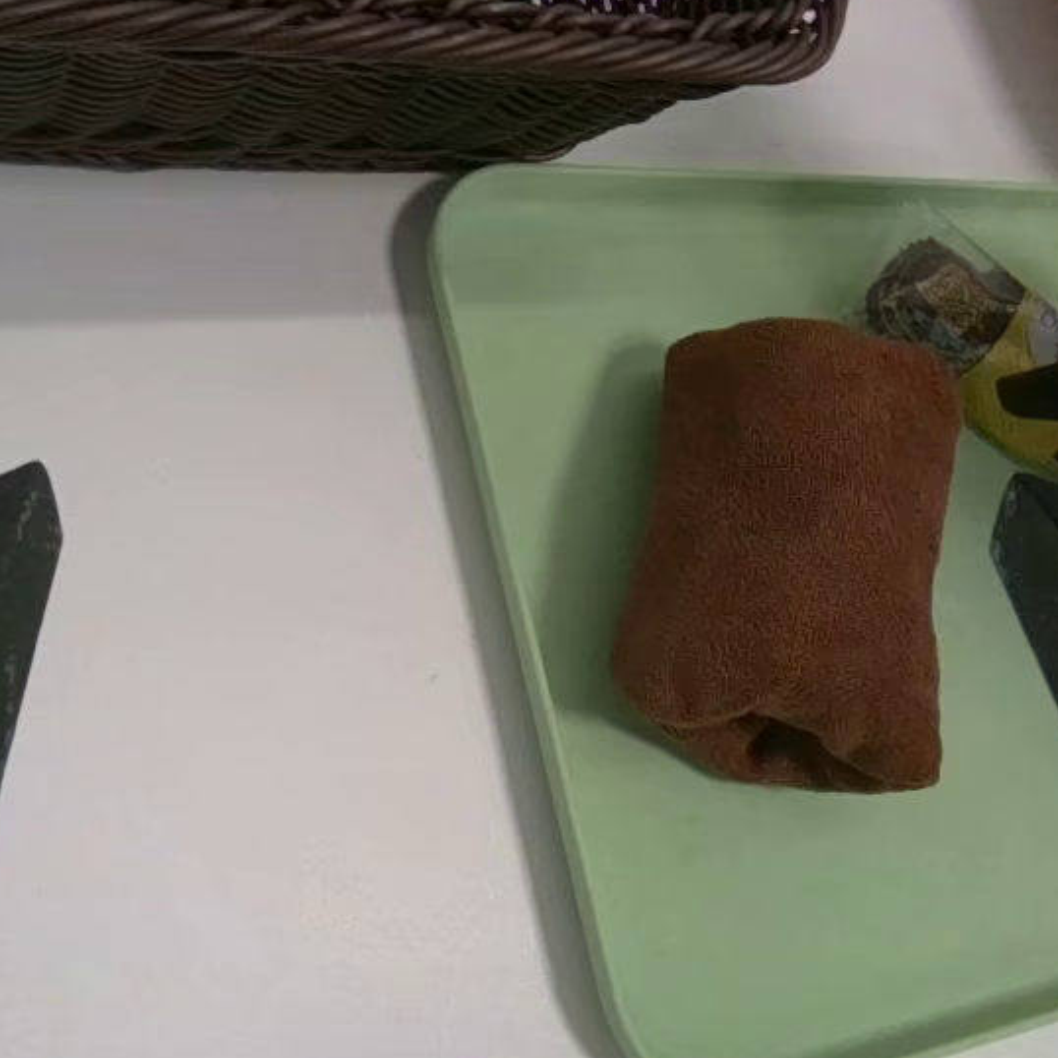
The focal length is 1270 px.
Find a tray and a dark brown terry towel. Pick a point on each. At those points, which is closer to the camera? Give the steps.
Tray: pixel (830, 933), depth ≈ 33.5 cm
Dark brown terry towel: pixel (779, 651), depth ≈ 29.7 cm
Depths: 29.7 < 33.5
Closer: dark brown terry towel
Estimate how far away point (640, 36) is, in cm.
29.5
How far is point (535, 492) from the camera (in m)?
0.352
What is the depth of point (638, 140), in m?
0.421
